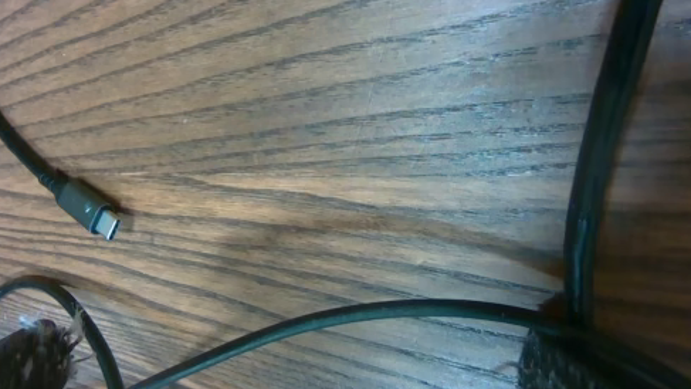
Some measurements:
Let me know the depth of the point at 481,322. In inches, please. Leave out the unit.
4.1
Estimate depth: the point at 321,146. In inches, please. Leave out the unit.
4.4
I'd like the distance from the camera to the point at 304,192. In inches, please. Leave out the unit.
4.6
